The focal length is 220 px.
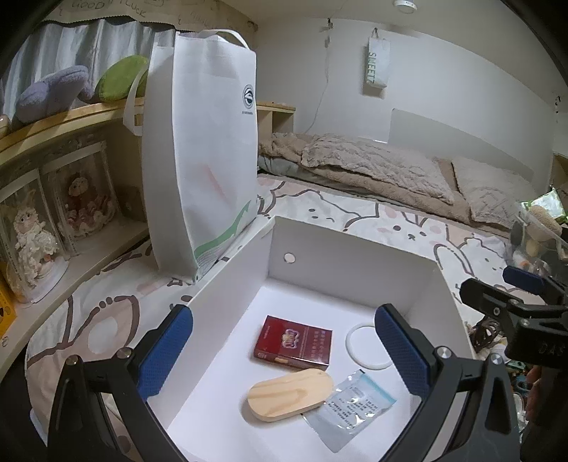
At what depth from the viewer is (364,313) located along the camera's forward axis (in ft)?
1.045

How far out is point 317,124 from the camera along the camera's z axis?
1118 millimetres

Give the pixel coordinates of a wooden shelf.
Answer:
[71, 117]

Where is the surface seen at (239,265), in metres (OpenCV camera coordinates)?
(-0.046, 0.024, 0.236)

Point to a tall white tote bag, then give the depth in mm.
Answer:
(202, 160), 275 mm

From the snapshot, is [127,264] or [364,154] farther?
[364,154]

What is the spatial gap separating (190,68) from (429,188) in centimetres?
87.4

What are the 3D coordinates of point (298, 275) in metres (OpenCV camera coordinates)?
(0.026, 0.052, 0.351)

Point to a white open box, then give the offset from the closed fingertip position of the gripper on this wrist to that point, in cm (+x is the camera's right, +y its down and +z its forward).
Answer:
(355, 263), offset (10.9, -0.6, 17.8)

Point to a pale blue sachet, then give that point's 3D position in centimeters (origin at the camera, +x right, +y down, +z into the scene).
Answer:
(351, 405), at (7.7, 17.7, 18.2)

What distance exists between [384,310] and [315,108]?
1275mm

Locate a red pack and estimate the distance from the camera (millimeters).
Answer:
[295, 343], 239 millimeters

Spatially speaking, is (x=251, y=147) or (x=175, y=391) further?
(x=251, y=147)

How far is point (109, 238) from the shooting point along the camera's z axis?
359mm

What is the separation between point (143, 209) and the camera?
411 mm

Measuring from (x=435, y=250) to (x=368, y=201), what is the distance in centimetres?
27.6

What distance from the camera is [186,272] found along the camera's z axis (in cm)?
32.7

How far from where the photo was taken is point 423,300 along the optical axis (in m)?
0.273

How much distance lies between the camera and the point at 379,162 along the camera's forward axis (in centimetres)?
76.9

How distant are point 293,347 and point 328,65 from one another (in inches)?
51.94

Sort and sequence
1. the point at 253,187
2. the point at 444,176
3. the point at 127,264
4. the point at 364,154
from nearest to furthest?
1. the point at 127,264
2. the point at 253,187
3. the point at 364,154
4. the point at 444,176

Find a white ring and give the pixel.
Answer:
(349, 345)

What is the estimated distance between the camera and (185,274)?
1.082 ft
